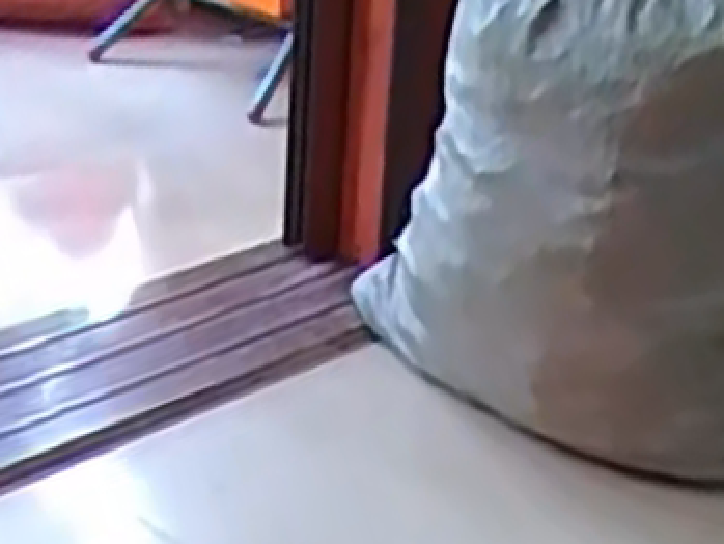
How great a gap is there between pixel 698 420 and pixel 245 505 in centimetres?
49.9

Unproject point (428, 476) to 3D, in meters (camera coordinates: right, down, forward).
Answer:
(0.074, 0.229, 1.667)

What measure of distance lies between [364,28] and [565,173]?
1.749ft

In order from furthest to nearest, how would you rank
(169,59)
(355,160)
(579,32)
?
(169,59), (355,160), (579,32)

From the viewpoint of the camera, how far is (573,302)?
1516mm

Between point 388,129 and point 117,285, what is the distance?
721 millimetres

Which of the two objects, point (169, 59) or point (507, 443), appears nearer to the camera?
point (507, 443)

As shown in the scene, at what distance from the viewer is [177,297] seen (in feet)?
6.52

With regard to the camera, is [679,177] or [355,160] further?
[355,160]

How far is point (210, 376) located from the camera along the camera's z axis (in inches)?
69.54

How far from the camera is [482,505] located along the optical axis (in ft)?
5.47

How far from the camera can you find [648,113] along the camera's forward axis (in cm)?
141.8

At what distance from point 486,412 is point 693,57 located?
51.2 centimetres

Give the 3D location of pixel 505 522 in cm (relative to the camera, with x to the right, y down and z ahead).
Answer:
(15.9, 27.9, 166.2)

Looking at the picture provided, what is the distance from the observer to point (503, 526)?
5.458 ft

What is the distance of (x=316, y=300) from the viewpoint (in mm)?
1952

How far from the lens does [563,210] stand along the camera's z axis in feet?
4.83

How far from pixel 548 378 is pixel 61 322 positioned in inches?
24.18

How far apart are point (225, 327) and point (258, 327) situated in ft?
0.14

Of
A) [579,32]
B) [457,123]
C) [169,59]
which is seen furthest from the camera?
[169,59]

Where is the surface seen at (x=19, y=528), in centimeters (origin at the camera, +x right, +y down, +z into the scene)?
(-35.1, 26.3, 151.3)

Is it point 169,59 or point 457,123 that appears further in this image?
point 169,59

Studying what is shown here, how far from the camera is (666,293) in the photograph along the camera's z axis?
4.980 ft
